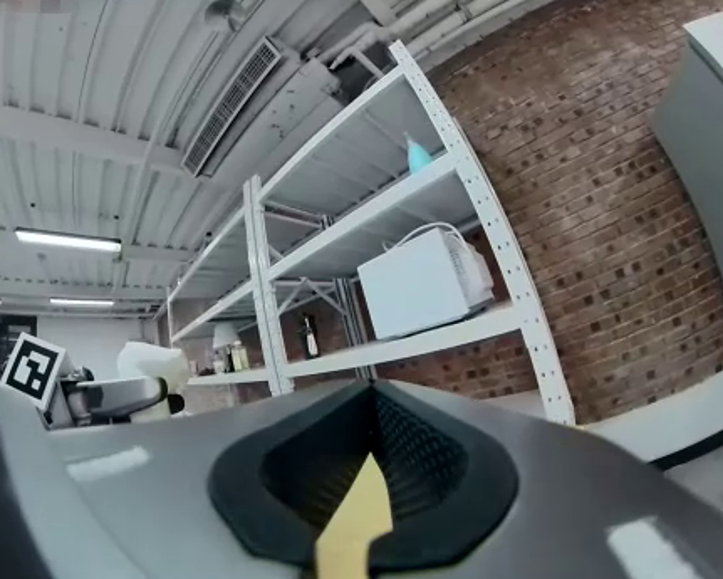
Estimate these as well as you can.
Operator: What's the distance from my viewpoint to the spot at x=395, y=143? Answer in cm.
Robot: 102.2
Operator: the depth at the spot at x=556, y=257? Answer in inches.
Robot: 36.5
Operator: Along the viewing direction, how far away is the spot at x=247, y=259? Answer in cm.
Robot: 186.4
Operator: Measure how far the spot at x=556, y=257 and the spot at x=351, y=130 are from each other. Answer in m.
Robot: 1.031
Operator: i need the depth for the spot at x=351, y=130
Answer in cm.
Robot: 88.5
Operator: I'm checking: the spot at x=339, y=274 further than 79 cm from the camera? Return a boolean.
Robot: True
